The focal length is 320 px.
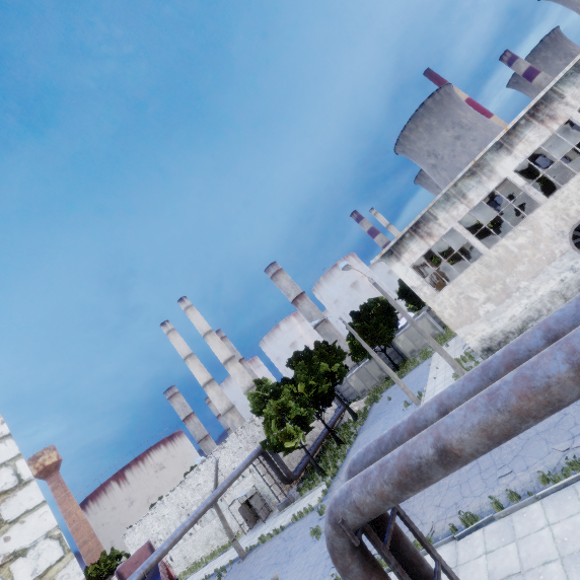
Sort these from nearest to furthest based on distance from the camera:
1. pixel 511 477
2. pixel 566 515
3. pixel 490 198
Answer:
pixel 566 515
pixel 511 477
pixel 490 198

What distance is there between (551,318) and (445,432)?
86.4 inches

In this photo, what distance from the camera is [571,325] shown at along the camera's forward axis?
4.29 metres

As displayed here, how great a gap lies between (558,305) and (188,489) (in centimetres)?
3864

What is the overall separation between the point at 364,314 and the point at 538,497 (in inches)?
1378

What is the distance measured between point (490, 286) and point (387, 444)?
18.6 m

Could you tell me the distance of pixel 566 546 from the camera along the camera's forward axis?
799cm

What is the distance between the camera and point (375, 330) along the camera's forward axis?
41.2 meters

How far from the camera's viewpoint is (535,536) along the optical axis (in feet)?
28.8

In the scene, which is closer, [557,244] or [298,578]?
[298,578]

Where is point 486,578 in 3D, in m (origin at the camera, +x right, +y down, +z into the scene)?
(5.29, 7.77, 8.93)

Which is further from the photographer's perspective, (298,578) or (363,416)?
(363,416)

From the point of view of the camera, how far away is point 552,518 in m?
8.86

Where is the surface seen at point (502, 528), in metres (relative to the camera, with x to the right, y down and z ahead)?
(6.34, 7.12, 9.83)

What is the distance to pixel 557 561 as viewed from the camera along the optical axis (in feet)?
25.8

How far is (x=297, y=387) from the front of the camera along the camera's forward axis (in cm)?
3119

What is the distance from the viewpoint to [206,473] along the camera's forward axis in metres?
35.2

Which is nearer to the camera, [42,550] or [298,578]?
[42,550]

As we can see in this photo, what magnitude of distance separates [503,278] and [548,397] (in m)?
19.5

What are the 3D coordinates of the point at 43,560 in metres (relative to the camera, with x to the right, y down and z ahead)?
(-2.11, 2.30, 2.87)

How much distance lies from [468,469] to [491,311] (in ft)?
35.4

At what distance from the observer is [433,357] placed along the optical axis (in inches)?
1354

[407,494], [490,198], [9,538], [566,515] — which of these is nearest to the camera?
[9,538]
